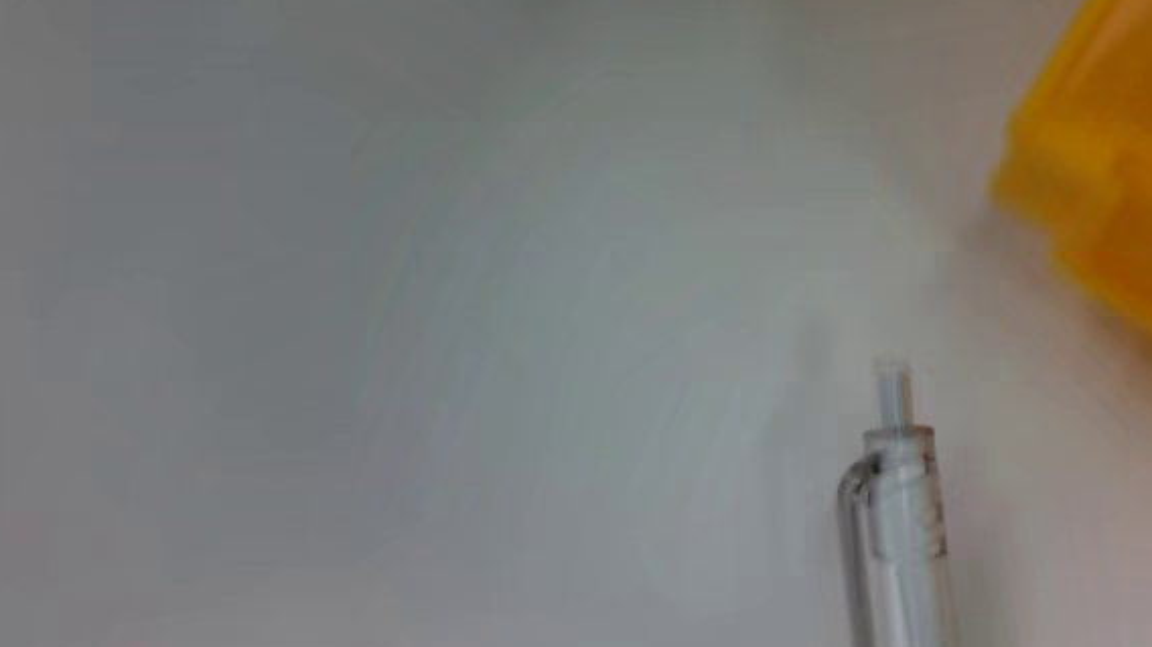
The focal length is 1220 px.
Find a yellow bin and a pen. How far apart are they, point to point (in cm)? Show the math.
Yellow bin: at (1134, 136), depth ≈ 16.5 cm
Pen: at (891, 512), depth ≈ 19.7 cm
Offset across the image ≈ 6.3 cm
Depth offset = 19.7 − 16.5 = 3.2 cm
Total distance = √(offset across the image² + depth offset²) = √(6.3² + 3.2²) = 7.1 cm
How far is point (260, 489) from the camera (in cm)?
21.9
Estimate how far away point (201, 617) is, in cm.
21.3
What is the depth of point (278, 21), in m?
0.245
